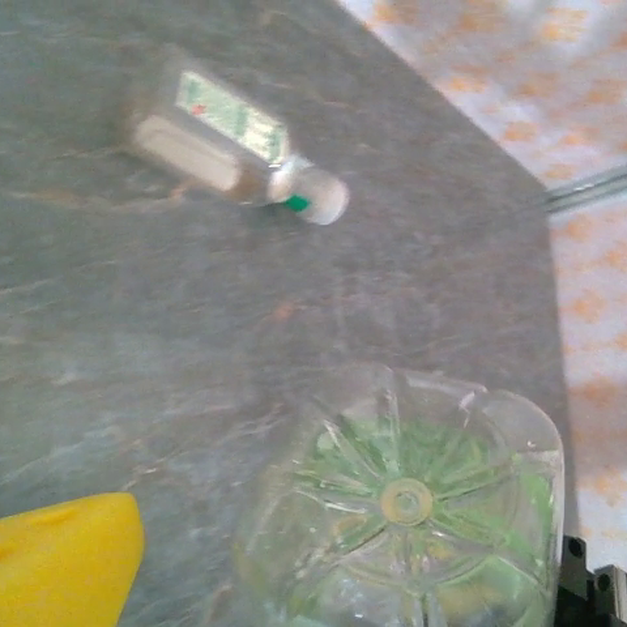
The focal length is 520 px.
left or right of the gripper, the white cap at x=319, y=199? left
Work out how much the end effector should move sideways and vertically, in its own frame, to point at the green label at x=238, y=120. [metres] 0.097 left and 0.042 up
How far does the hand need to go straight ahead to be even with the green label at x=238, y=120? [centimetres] 27.3
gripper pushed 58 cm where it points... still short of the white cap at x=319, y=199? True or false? false
